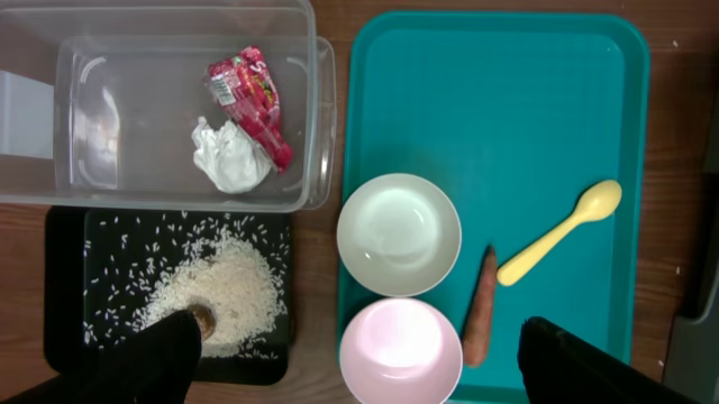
The distance separating the bowl seen at (398, 226) from the fingertips is 0.29 m.
